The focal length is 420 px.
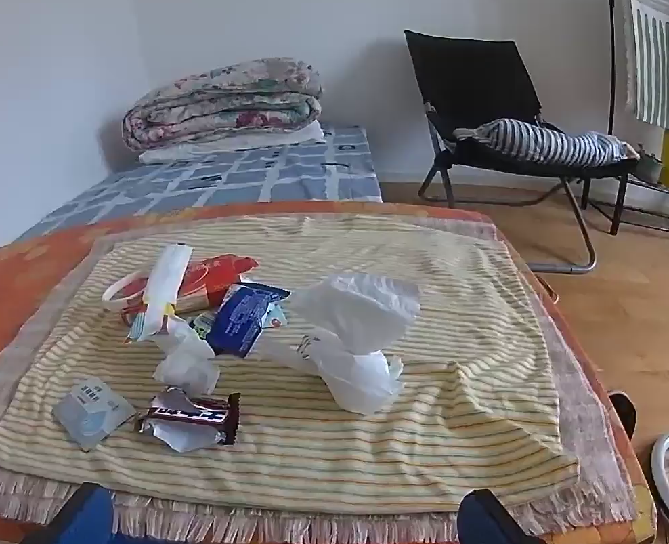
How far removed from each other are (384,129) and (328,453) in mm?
1844

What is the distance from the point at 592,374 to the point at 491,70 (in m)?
1.63

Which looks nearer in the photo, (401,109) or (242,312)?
(242,312)

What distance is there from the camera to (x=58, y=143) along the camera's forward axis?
3.797ft

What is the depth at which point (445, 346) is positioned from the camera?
38.9cm

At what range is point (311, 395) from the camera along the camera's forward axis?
32.5 cm

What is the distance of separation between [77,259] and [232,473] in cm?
56.7

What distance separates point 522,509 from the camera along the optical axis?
237 mm

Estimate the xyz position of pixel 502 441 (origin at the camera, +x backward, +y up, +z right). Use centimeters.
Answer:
(-28.2, -12.1, 13.2)

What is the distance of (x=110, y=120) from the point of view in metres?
1.47

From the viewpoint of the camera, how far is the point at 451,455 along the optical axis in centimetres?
27.8

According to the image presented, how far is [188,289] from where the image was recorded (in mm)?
440

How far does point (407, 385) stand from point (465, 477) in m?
0.10

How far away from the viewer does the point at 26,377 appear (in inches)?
13.12

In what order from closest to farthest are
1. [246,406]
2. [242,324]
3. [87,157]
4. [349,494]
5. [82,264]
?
[349,494] < [246,406] < [242,324] < [82,264] < [87,157]

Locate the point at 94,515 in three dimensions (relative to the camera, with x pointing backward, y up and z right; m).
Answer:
(-0.078, -0.059, -0.060)

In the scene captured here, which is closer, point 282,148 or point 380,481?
point 380,481

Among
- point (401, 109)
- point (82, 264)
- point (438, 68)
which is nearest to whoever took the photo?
point (82, 264)

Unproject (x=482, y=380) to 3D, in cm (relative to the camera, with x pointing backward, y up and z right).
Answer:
(-34.0, -8.8, 13.1)

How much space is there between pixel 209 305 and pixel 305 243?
186 millimetres

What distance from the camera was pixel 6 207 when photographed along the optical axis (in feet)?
3.02

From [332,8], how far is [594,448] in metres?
1.99

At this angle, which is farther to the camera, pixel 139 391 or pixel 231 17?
pixel 231 17
